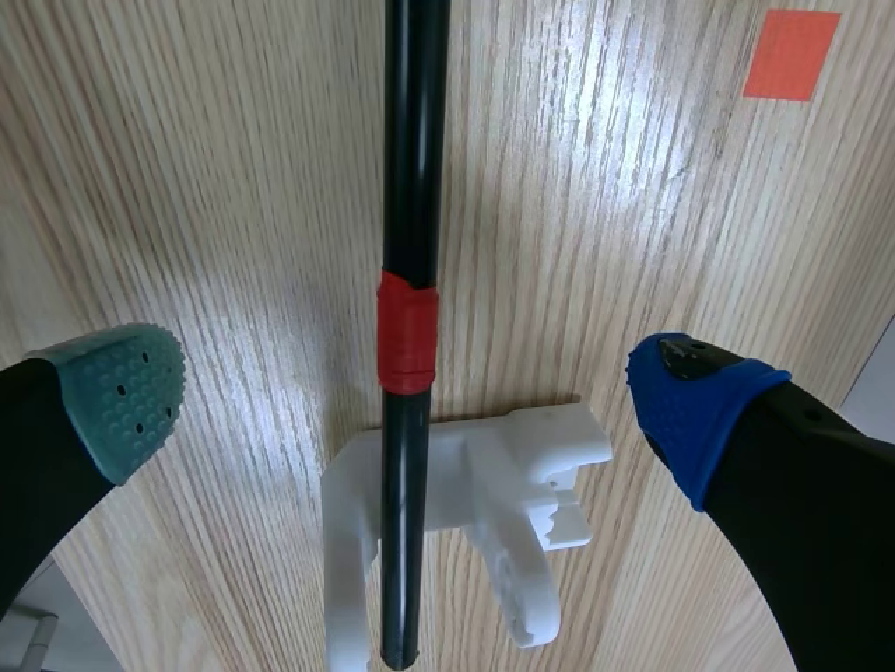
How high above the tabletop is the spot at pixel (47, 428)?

It's 5.6 cm up.

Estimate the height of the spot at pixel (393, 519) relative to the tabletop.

Its height is 3.5 cm.

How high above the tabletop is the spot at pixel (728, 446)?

It's 7.3 cm up.

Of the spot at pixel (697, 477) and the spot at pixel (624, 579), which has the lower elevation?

It's the spot at pixel (624, 579).

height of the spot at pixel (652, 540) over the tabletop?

It's 0.0 cm up.

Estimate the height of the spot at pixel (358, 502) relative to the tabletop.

Its height is 2.2 cm.

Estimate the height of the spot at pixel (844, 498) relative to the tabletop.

Its height is 9.1 cm.

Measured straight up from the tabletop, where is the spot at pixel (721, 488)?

Its height is 7.5 cm.

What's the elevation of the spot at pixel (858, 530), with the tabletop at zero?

Its height is 9.5 cm.

